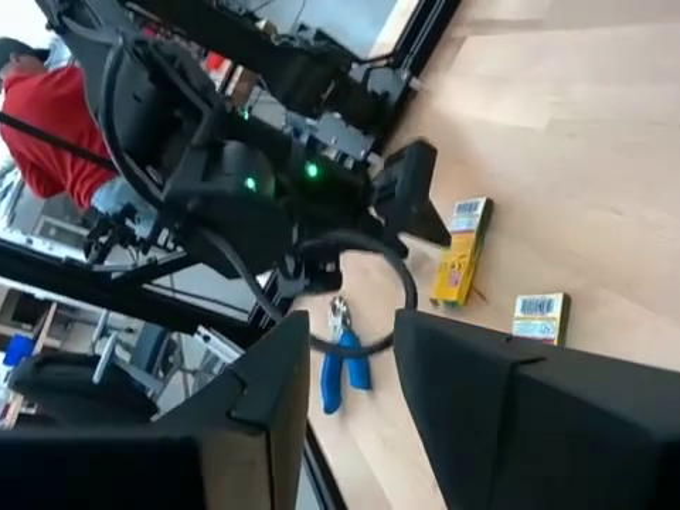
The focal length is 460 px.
### Can you tell how far the spot at pixel x=41, y=291 is from the camera? In inches, please. Leave out the unit.
21.1

### Can you tell how far the spot at pixel x=499, y=384 is from the camera? In inches, please. Leave out the unit.
2.6

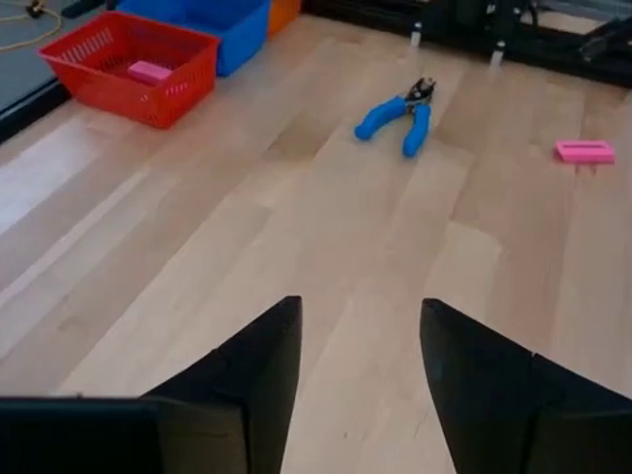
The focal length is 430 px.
### Can you tell how far the spot at pixel x=203, y=217 is from the camera? In inches, please. Leave out the unit.
14.4

### Can you tell how far the spot at pixel x=597, y=229 is from the camera? In inches, please. Leave out the unit.
14.3

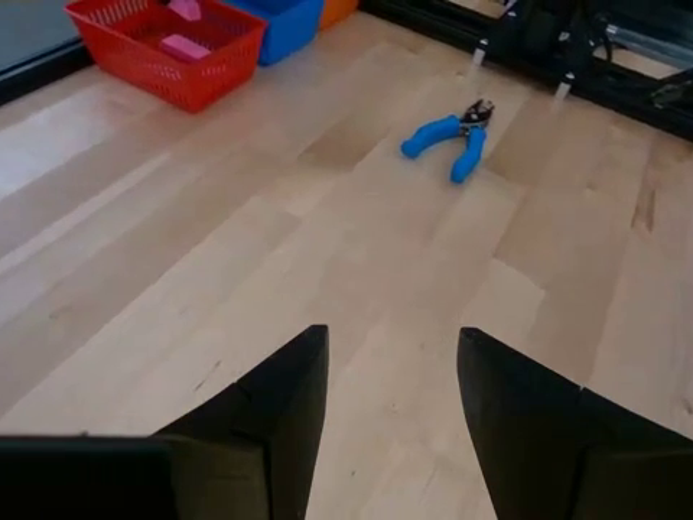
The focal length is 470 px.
### Can you tell how far the spot at pixel x=433, y=263 is from the camera? In inches, please. Leave out the unit.
14.1

### Can you tell how far the spot at pixel x=264, y=322 is from the camera? In inches, please. Leave out the unit.
12.1

